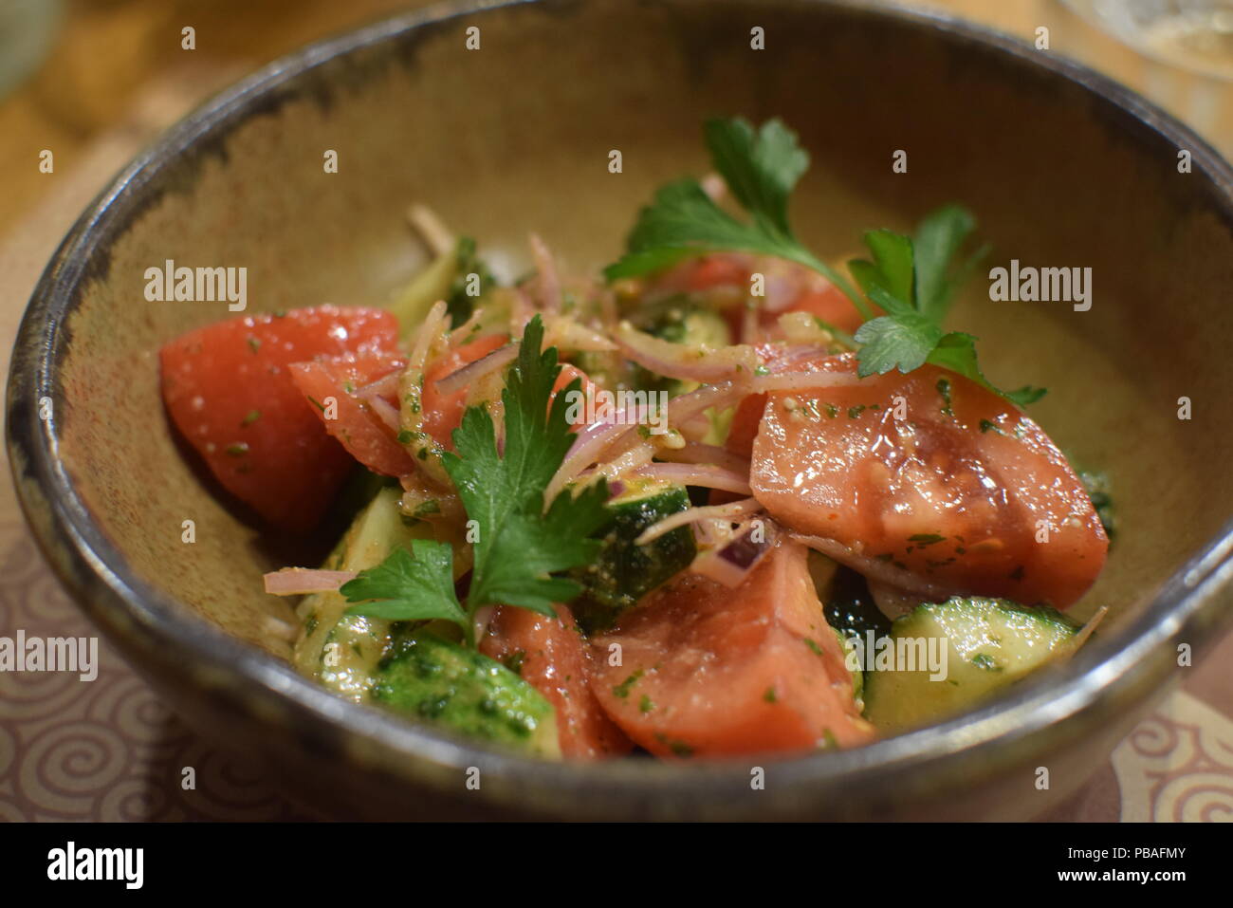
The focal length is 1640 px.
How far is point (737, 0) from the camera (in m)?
0.27
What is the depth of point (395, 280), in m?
0.27
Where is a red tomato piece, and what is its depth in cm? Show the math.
Location: (929, 483)
Endpoints: (763, 418), (1105, 551)
Span in pixels = sqrt((1105 - 763)^2 + (551 - 418)^2) = 367 px
Real span ≈ 4.5 cm
Depth = focal length * real span / span in pixels = 1640 * 4.5 / 367 = 20.1 cm
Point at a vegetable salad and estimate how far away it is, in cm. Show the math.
Location: (656, 481)
Endpoints: (190, 444), (1108, 510)
Span in pixels = sqrt((1108 - 190)^2 + (510 - 444)^2) = 920 px
Real span ≈ 11.3 cm
Depth = focal length * real span / span in pixels = 1640 * 11.3 / 920 = 20.1 cm
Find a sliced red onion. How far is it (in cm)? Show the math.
Location: (879, 569)
Endpoints: (792, 534), (961, 595)
Span in pixels = sqrt((961 - 792)^2 + (595 - 534)^2) = 180 px
Real span ≈ 2.2 cm
Depth = focal length * real span / span in pixels = 1640 * 2.2 / 180 = 20.0 cm
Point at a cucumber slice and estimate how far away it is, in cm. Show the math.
Location: (968, 657)
Endpoints: (867, 698), (1061, 615)
Span in pixels = sqrt((1061 - 867)^2 + (698 - 615)^2) = 211 px
Real span ≈ 2.5 cm
Depth = focal length * real span / span in pixels = 1640 * 2.5 / 211 = 19.4 cm
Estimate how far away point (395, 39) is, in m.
0.26
